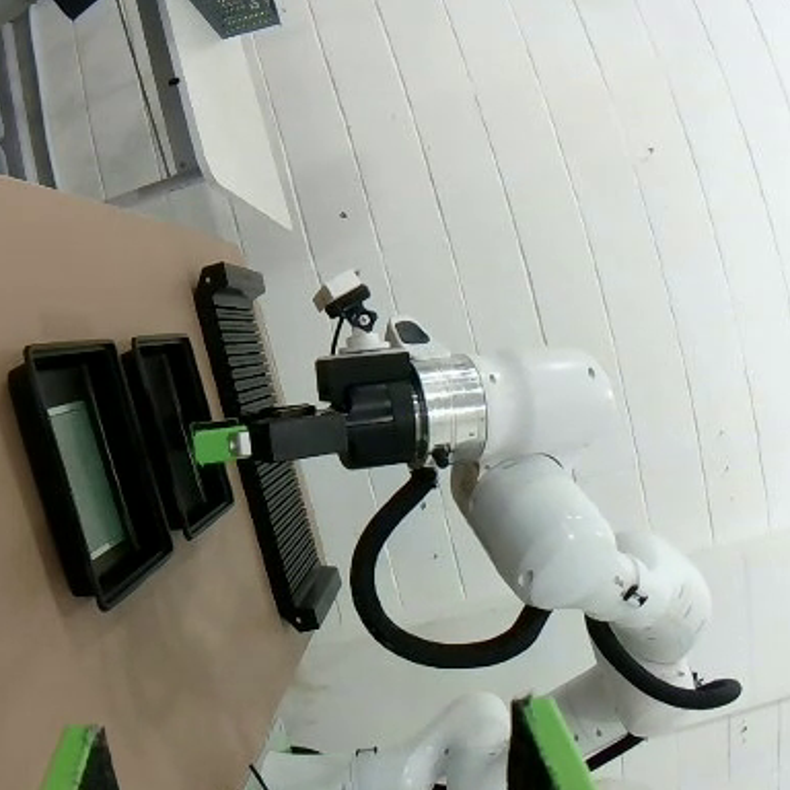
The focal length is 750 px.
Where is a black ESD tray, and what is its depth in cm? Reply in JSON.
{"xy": [68, 387], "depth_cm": 55.1}
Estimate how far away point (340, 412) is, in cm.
53.5
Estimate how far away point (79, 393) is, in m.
0.561
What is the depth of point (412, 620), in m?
2.156
